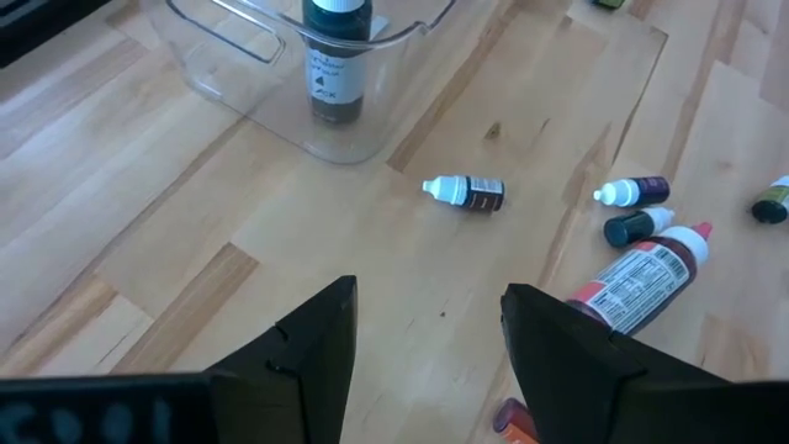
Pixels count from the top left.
### Tell me if the small bottle at x=639, y=190 is further right than the fingers.
yes

### Next target the black-labelled bottle at x=340, y=62: what gripper-frame move gets the fingertips there?
4.2 cm left, 6.5 cm up, 13.6 cm forward

### What is the projected distance from the fingertips to the small bottle at x=639, y=190 along the approach direction?
15.3 cm

